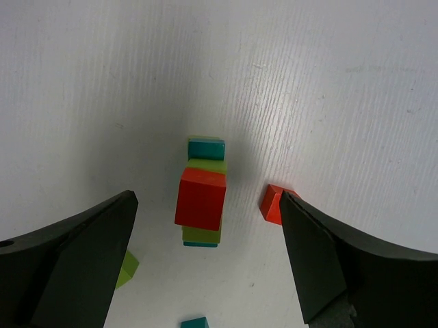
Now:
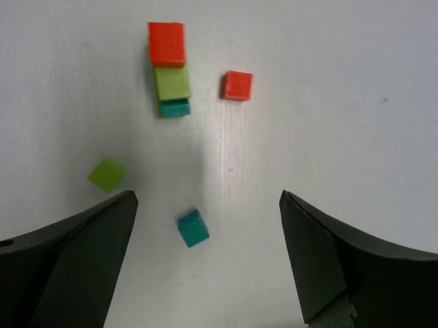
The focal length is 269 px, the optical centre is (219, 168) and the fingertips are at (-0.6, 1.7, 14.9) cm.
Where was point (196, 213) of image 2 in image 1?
[203, 319]
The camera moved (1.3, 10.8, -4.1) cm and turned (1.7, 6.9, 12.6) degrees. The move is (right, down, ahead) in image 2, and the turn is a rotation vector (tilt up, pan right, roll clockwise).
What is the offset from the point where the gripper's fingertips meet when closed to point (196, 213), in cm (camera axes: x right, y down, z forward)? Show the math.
In image 1: (203, 319)
Lens distortion: small
Corrected for the turn = (203, 319) rotated by (-1.7, -6.9, -12.6) degrees = (205, 334)
Parallax in y = 334 - 213 = 121 px
Pixels from centre = 334 - 168 = 166 px
Depth = (focal length * move down - pixels from centre * move ahead) / parallax = (269 * 10.8 - 166 * (-4.1)) / 121 = (2905.2 - (-680.6)) / 121 = 3585.8 / 121 = 29.6 cm
Right of the camera = (x - centre x) * depth / focal length = (196 - 219) * 29.6 / 269 = -2.5 cm
Down from the camera = (y - centre y) * depth / focal length = (213 - 168) * 29.6 / 269 = 5.0 cm
Offset = (right, down, depth) - fingertips = (-2.5, 5.0, 29.6) - (-0.6, 1.7, 14.9) = (-1.9, 3.3, 14.7) cm
Is that point where the fingertips would close? no
